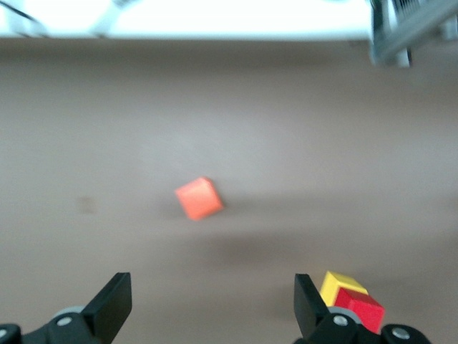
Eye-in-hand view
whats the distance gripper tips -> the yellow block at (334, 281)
Around 36.0 centimeters.

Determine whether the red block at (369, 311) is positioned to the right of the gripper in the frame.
Yes.

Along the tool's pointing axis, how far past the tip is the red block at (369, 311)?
Around 21.8 centimeters.

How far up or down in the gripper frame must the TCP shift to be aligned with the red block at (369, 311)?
Down by 15.3 centimeters.

